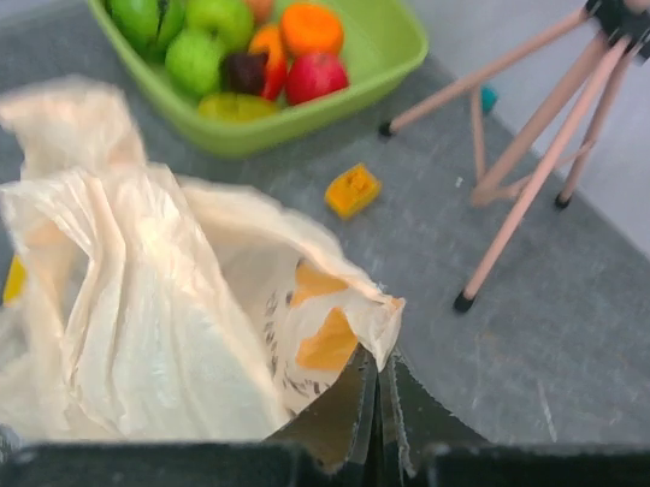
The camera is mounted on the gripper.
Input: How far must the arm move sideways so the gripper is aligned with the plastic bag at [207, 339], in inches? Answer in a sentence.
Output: The lateral offset of the plastic bag at [207, 339] from the gripper fingertips is 2.2 in to the left.
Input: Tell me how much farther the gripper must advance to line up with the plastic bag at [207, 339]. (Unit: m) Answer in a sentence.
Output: Moving straight along its axis, the tool tip reaches the level of the plastic bag at [207, 339] after 0.013 m.
